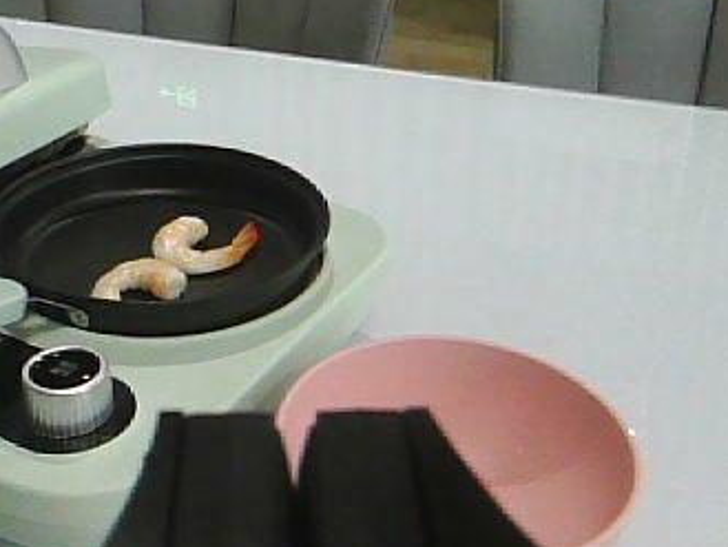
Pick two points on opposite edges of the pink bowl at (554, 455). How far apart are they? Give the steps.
Physical size ≈ 12.8 cm
Edge pixels: (305, 374), (636, 494)
Apparent size = sqrt((636 - 305)^2 + (494 - 374)^2) = 352 px
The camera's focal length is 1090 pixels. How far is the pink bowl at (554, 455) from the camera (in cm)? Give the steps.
Depth = focal length * physical size / apparent size = 1090 * 12.8 / 352 = 39.6 cm
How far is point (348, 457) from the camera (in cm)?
10.5
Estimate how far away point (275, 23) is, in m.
1.390
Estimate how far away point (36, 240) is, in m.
0.533
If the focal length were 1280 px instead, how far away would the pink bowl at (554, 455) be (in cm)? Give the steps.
Depth = focal length * physical size / apparent size = 1280 * 12.8 / 352 = 46.5 cm
